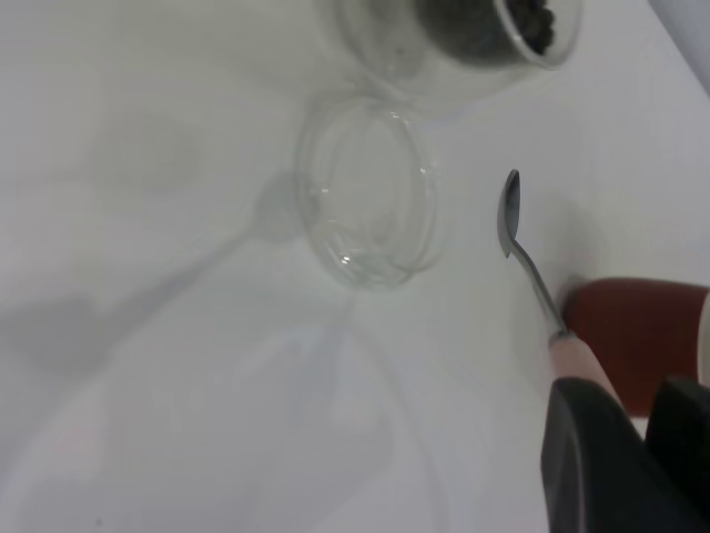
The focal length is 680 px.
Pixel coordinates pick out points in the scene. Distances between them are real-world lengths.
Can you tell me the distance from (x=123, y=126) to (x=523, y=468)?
0.313 metres

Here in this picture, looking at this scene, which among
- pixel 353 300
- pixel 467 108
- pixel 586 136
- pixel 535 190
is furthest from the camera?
pixel 586 136

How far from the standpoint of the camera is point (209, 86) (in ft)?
0.816

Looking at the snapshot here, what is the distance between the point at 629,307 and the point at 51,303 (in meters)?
0.349

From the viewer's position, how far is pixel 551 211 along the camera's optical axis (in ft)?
1.491

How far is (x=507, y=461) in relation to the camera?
0.406 meters

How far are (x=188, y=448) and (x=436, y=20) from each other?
19.7cm

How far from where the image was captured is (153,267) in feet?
0.755

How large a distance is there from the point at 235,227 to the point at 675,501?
0.194 meters

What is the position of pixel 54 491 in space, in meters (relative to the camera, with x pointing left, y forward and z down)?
(0.091, 0.204, 0.064)

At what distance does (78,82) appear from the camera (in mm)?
212

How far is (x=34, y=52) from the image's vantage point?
0.203 meters

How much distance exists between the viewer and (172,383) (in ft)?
0.771

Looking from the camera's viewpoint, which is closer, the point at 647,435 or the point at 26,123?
the point at 647,435

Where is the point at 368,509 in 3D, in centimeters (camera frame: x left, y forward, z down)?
(-0.3, 31.1, 10.7)

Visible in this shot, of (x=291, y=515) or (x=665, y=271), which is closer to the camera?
(x=291, y=515)

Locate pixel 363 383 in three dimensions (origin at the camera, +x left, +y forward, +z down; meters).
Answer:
(0.000, 0.309, 0.050)

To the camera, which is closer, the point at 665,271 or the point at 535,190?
the point at 535,190

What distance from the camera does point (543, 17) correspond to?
0.907 ft

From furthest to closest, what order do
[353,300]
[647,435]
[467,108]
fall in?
1. [467,108]
2. [353,300]
3. [647,435]

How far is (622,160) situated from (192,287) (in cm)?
42.2

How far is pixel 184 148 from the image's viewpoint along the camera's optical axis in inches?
9.46

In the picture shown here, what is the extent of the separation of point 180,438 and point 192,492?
2.1cm
